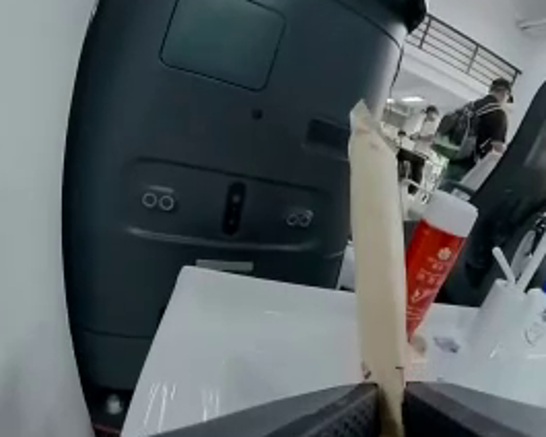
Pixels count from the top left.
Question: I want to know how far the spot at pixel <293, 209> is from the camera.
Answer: 0.556 m

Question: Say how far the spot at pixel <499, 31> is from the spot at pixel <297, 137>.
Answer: 6.389 m

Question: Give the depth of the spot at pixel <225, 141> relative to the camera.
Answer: 0.479 m

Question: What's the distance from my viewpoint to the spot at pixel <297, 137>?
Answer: 0.506 m

